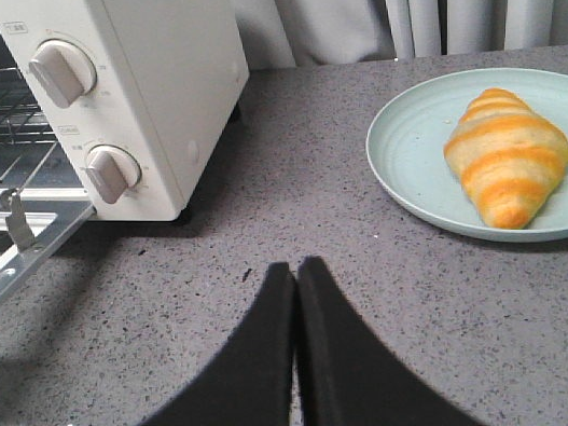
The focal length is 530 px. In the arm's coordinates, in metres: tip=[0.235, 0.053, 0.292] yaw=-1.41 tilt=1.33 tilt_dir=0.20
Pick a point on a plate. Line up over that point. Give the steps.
Plate: at (415, 140)
Spot straight below the gripper: below the image
Gap right in the image: about 0.072 m
Gap up in the image: about 0.292 m
Image right, in the arm's axes = (cos(yaw), sin(yaw)) = (cos(-1.41), sin(-1.41)) = (0.160, -0.987)
Image up, in the arm's axes = (-sin(yaw), cos(yaw)) = (0.987, 0.160)
Move = gap right * image right + gap up * image up = 0.072 * (0.160, -0.987) + 0.292 * (0.987, 0.160) = (0.300, -0.024) m
Goal = tip + move = (0.235, 0.053) + (0.300, -0.024) = (0.535, 0.029) m
Distance to move = sqrt(0.300^2 + (-0.024)^2) = 0.301 m
Lined up before moving (within 0.02 m)? 0.301 >= 0.02, so no
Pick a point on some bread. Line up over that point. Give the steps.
Bread: at (508, 155)
Spot straight below the gripper: below the image
Gap right in the image: about 0.117 m
Gap up in the image: about 0.205 m
Image right, in the arm's axes = (cos(yaw), sin(yaw)) = (cos(-1.41), sin(-1.41)) = (0.160, -0.987)
Image up, in the arm's axes = (-sin(yaw), cos(yaw)) = (0.987, 0.160)
Move = gap right * image right + gap up * image up = 0.117 * (0.160, -0.987) + 0.205 * (0.987, 0.160) = (0.221, -0.083) m
Goal = tip + move = (0.235, 0.053) + (0.221, -0.083) = (0.456, -0.030) m
Distance to move = sqrt(0.221^2 + (-0.083)^2) = 0.236 m
Lined up before moving (within 0.02 m)? 0.236 >= 0.02, so no
